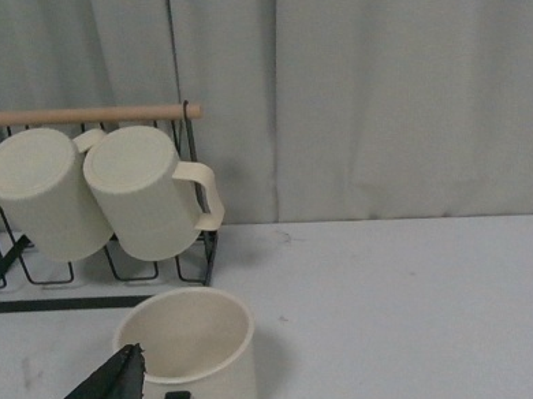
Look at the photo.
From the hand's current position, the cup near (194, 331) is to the left.
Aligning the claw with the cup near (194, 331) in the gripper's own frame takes 9 centimeters left and 21 centimeters down.
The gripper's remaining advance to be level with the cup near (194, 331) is 25 centimeters.
